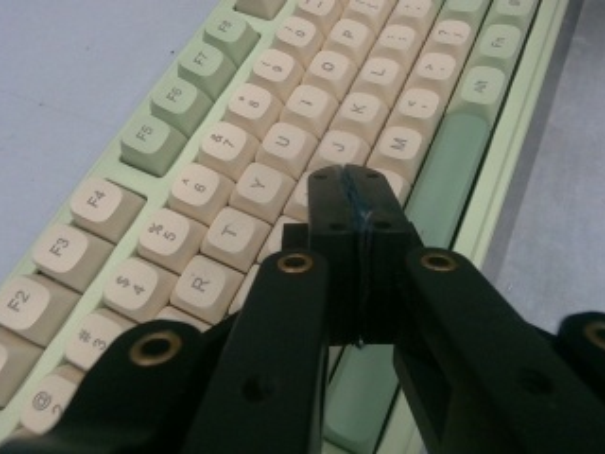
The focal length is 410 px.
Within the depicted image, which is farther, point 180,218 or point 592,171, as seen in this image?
point 592,171

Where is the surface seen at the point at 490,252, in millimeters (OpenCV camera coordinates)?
(70, 9, 149)

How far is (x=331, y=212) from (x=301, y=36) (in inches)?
3.95

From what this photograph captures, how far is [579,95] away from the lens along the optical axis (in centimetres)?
17.3

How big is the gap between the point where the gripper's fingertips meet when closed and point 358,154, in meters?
0.042

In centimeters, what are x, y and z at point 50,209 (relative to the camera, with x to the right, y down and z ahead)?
(-11.4, -0.8, 19.0)

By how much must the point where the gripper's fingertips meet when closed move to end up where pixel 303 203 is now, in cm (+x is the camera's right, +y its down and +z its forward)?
(-0.9, -0.3, 2.8)

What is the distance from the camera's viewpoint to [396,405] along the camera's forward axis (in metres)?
0.113

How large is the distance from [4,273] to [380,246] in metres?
0.171

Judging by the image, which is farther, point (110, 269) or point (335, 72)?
point (335, 72)

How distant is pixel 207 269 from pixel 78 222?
4.7 cm

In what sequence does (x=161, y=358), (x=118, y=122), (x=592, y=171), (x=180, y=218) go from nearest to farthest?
1. (x=161, y=358)
2. (x=180, y=218)
3. (x=592, y=171)
4. (x=118, y=122)

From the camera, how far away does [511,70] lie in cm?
15.6

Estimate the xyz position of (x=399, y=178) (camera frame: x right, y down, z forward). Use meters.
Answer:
(0.032, -0.016, 0.135)

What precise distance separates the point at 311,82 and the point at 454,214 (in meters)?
0.075

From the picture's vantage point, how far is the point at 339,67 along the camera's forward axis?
0.158m

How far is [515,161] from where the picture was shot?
143 millimetres

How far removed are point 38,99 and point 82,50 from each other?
38mm

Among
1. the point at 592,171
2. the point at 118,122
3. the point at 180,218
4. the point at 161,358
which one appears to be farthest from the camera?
the point at 118,122

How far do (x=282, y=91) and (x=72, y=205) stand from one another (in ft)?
0.272

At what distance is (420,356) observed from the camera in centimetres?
7.8

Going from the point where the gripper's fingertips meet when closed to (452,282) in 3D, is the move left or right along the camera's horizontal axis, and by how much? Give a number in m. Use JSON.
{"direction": "right", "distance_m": 0.017}

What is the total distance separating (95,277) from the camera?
13.7 cm

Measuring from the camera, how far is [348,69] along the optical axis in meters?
0.158

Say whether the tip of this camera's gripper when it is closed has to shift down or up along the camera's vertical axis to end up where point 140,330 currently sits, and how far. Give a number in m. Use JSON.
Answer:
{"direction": "down", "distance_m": 0.021}

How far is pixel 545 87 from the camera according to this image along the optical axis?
177 millimetres
